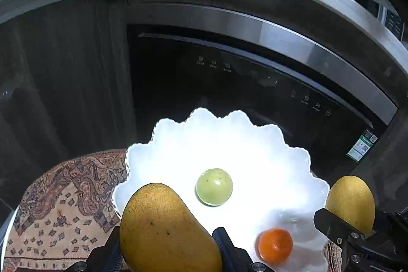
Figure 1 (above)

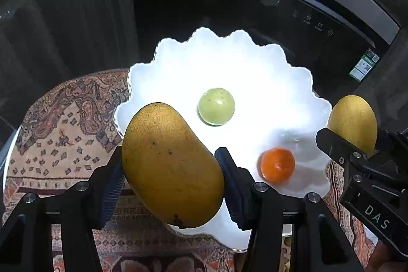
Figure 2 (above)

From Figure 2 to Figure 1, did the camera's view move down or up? up
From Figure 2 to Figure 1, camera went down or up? up
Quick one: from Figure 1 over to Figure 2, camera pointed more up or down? down
